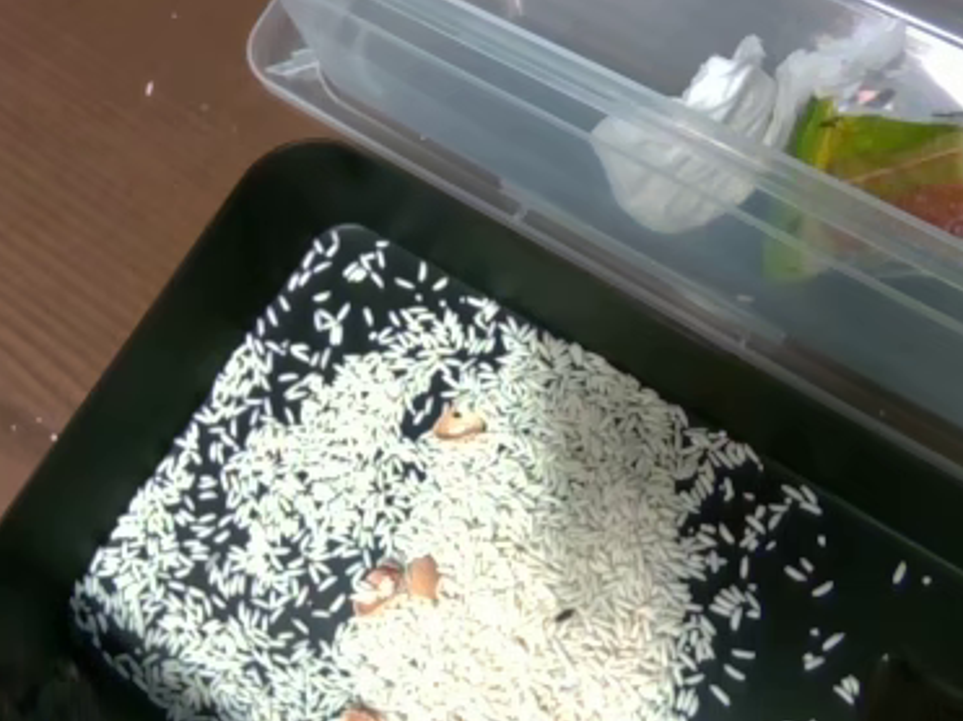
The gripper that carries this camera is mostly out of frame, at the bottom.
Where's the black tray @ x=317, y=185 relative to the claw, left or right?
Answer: Left.
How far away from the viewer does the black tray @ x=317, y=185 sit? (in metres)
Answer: Roughly 0.271 meters.
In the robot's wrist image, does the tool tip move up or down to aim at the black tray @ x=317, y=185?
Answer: Up.
